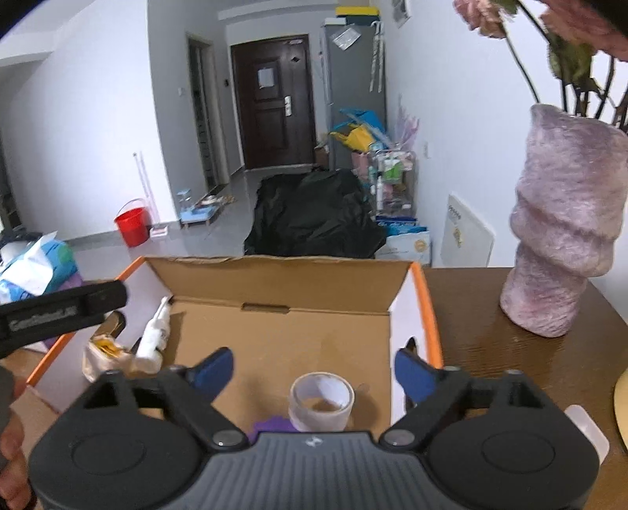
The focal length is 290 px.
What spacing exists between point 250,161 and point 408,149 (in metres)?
3.226

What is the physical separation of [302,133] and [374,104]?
2009 mm

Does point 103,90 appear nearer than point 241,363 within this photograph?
No

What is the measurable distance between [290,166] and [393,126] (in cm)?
244.5

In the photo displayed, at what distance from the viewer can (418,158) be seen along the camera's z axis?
5.259ft

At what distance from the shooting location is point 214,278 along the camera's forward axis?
1.107 feet

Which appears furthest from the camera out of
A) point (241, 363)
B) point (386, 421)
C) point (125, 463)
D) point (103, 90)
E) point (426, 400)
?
point (103, 90)

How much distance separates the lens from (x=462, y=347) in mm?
274

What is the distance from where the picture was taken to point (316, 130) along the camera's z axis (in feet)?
13.286

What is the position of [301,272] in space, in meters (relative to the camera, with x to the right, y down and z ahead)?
(-0.015, -0.012, 0.311)

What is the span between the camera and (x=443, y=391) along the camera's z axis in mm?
76

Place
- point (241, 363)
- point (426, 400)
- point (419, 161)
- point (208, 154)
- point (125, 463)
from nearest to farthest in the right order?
point (125, 463)
point (426, 400)
point (241, 363)
point (419, 161)
point (208, 154)

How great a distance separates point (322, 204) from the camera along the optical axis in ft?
4.352

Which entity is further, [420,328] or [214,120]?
[214,120]

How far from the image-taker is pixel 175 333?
0.316 m

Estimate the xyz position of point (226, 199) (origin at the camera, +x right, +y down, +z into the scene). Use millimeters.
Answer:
(-993, -934, 3062)

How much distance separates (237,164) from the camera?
13.722 ft

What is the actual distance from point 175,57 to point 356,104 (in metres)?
1.943

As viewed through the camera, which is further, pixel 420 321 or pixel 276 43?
pixel 276 43

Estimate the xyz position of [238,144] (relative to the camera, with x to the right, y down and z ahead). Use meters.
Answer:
(-1.211, -2.180, 4.118)

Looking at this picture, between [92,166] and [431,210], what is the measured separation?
307.0 cm

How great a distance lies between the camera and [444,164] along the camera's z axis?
3.953 feet

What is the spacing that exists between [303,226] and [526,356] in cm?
118.5
